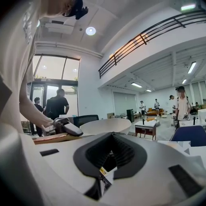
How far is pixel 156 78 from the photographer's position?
108.16 inches

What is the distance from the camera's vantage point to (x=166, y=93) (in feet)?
12.25

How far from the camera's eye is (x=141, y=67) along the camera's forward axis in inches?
82.59

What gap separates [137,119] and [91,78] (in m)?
5.09

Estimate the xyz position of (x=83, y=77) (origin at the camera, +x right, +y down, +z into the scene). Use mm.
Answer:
(-1244, -1523, 3541)

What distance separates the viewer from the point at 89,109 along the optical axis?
11.558 feet

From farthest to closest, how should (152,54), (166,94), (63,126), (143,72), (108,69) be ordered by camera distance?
1. (166,94)
2. (108,69)
3. (143,72)
4. (152,54)
5. (63,126)

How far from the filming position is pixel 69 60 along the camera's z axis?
3.42 m

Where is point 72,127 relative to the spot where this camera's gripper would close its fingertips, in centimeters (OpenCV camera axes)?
(-11.6, 3.3, 9.1)

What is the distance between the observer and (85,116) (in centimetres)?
118.5

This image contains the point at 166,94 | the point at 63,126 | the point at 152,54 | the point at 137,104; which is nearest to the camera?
the point at 63,126

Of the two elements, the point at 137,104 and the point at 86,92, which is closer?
the point at 86,92

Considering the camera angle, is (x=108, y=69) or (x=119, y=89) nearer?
(x=108, y=69)

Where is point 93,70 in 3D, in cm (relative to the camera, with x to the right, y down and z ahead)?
(-72.4, -224.9, 391.2)

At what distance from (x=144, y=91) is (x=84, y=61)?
21.090 ft

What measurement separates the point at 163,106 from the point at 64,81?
26.655 feet

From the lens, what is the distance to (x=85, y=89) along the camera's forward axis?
11.635 ft

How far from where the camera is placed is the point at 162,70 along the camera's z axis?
1915 mm

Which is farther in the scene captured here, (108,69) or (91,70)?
(91,70)

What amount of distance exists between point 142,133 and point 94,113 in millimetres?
2688

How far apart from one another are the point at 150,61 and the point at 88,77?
11.131 feet

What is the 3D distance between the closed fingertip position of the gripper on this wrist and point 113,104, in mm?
4344

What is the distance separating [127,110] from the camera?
4727 mm

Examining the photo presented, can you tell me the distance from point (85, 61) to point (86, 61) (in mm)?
101

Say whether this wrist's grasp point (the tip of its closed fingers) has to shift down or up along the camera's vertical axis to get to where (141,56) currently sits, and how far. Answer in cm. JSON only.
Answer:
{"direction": "up", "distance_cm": 150.4}

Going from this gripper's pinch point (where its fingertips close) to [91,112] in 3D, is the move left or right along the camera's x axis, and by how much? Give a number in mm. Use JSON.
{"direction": "left", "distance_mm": 659}

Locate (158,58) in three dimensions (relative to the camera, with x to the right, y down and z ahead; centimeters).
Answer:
(185.2, -156.5, 127.9)
